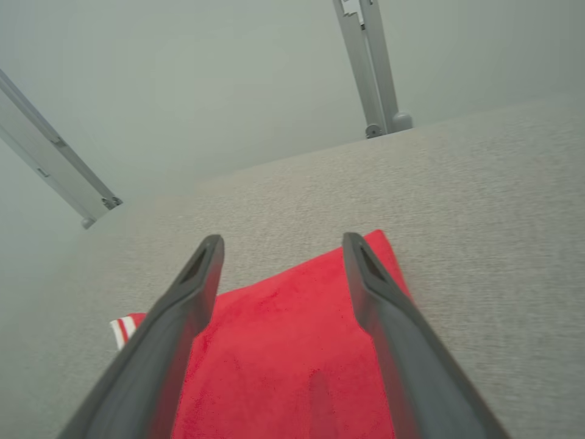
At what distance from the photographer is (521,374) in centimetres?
16.2

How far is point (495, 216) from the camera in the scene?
9.27 inches

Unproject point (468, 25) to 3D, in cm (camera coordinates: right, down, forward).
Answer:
(32.0, -35.4, 55.5)

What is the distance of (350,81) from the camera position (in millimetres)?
662

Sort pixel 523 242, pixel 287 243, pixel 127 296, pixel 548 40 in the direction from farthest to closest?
pixel 548 40 > pixel 127 296 > pixel 287 243 > pixel 523 242

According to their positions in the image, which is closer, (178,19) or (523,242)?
(523,242)

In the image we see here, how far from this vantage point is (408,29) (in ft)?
1.91

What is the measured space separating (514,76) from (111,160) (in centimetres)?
112.5

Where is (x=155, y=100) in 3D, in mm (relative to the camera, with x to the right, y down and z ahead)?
(-374, -326, 791)

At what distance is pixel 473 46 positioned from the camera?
1.890ft

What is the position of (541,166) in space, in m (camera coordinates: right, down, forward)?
(0.207, -0.044, 0.258)

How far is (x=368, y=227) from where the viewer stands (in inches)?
10.77

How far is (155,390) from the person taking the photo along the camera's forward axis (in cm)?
5.8

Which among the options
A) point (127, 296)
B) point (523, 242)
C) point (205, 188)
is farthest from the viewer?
point (205, 188)

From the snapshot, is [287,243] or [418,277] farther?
[287,243]

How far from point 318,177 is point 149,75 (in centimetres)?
63.2

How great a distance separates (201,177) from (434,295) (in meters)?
0.84

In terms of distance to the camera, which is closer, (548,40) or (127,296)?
(127,296)

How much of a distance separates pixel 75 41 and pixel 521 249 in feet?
3.26

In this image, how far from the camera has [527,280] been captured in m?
0.19

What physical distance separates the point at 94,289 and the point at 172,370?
1.302 ft

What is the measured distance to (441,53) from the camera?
1.957ft

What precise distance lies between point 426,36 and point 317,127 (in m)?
0.28
